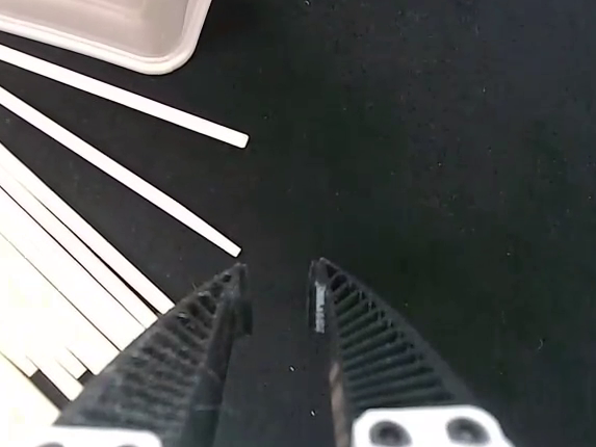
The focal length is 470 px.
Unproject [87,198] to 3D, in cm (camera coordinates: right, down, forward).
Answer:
(-8.3, -1.0, 18.5)

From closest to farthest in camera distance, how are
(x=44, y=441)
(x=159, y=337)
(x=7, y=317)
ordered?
(x=44, y=441), (x=159, y=337), (x=7, y=317)

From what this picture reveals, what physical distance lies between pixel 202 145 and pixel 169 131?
0.01 metres

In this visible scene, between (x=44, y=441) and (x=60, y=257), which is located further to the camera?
(x=60, y=257)

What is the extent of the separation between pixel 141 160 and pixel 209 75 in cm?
4.7

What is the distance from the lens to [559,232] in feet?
0.68

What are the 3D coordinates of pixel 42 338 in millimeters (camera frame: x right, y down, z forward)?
(-94, 42, 172)

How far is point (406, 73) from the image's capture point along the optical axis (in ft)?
0.71

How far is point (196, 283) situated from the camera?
0.601ft

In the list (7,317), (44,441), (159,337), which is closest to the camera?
(44,441)

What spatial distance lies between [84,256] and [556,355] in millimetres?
192

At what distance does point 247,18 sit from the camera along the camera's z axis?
210mm

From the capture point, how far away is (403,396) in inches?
3.51

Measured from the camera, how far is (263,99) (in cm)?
20.3

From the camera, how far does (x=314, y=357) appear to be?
7.22 inches

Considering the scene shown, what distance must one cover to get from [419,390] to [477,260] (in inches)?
4.83

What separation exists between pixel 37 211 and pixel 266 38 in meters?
0.12

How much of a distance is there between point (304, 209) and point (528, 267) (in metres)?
0.10

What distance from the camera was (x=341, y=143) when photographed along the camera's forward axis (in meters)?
0.20

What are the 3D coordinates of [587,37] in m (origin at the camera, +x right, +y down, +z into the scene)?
(0.140, -0.090, 0.232)

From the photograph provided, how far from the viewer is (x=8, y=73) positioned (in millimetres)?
188
